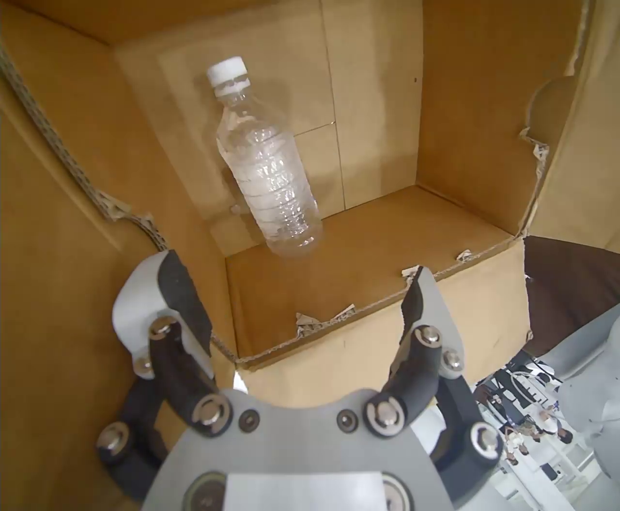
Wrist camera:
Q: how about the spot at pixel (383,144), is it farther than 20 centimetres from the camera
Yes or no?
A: yes
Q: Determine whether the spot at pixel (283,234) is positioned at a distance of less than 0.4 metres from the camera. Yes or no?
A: yes
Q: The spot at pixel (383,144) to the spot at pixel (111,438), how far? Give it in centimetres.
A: 33.4 centimetres or so.
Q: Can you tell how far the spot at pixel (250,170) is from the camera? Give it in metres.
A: Estimated at 0.201 metres.
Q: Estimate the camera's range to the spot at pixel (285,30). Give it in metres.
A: 0.193 metres, roughly.
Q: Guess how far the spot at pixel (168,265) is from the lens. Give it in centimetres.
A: That's 9.8 centimetres.
